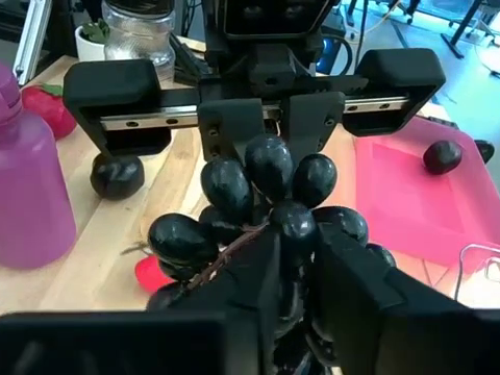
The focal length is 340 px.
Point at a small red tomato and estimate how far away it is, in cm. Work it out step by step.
Position in the image: (41, 97)
Opposite edges: (38, 86), (59, 139)
Apparent span = √((59 - 38)² + (139 - 86)²) = 57 px
Real span ≈ 6.5 cm
Depth = focal length × real span / apparent span = 340 × 6.5 / 57 = 38.8 cm
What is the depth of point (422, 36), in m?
4.211
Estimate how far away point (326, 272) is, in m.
0.094
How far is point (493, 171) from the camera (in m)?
2.402
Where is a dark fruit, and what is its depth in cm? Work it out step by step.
Position in the image: (442, 157)
Opposite edges: (442, 141), (442, 173)
Apparent span = 173 - 141 = 32 px
Real span ≈ 5.3 cm
Depth = focal length × real span / apparent span = 340 × 5.3 / 32 = 56.3 cm
